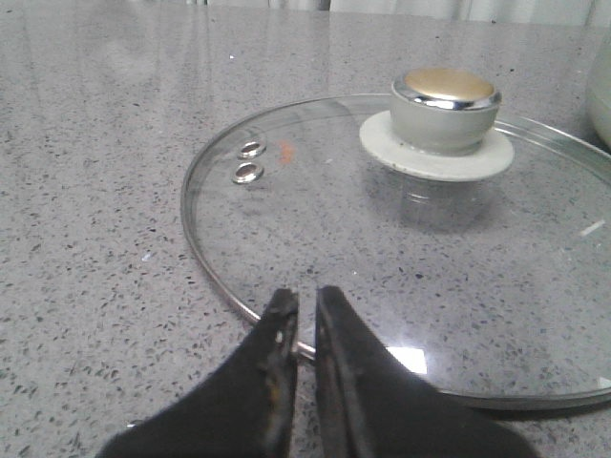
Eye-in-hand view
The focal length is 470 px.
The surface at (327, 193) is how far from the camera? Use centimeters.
around 24.9 cm
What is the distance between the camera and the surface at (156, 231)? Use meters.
around 0.214 m
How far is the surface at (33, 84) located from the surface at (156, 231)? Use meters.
around 0.217 m
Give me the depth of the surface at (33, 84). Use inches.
around 13.9 in
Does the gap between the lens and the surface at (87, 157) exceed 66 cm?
no
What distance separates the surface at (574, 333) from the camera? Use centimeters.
around 17.7 cm
